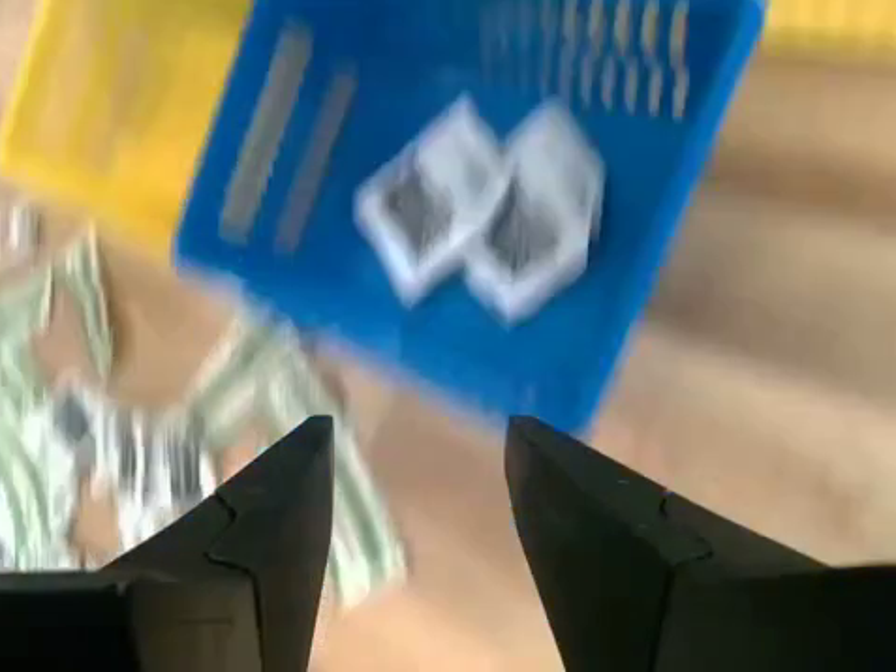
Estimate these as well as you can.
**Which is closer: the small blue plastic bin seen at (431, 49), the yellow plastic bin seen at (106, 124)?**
In the comparison between the small blue plastic bin seen at (431, 49) and the yellow plastic bin seen at (106, 124), the closer to the camera is the small blue plastic bin.

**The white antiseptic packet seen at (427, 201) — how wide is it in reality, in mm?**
The true width of the white antiseptic packet seen at (427, 201) is 57 millimeters.

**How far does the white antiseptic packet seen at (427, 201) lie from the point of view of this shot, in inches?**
The white antiseptic packet seen at (427, 201) sits 8.6 inches from the camera.

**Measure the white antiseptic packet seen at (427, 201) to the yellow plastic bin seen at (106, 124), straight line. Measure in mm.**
The distance from the white antiseptic packet seen at (427, 201) to the yellow plastic bin seen at (106, 124) is 200 millimeters.

